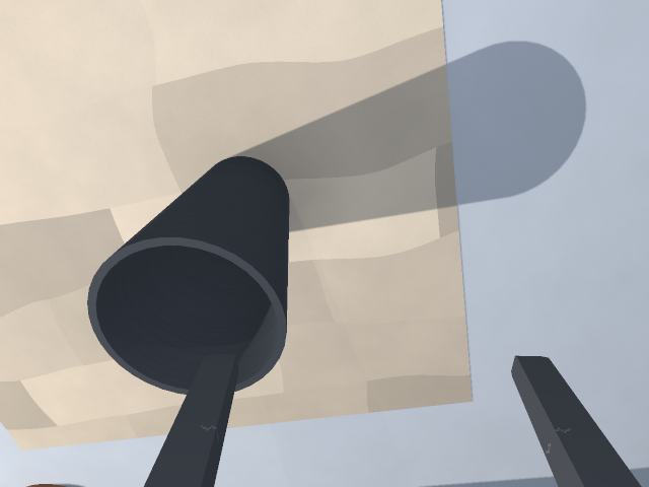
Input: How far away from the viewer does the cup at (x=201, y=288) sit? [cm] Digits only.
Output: 23.0
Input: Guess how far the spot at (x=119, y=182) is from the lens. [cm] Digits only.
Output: 26.3
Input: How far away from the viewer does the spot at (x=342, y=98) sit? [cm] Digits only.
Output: 23.7
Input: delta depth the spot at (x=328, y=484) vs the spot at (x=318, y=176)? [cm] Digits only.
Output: 12.8
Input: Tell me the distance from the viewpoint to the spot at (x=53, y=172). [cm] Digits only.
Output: 26.2
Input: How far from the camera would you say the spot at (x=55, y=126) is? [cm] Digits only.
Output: 25.0
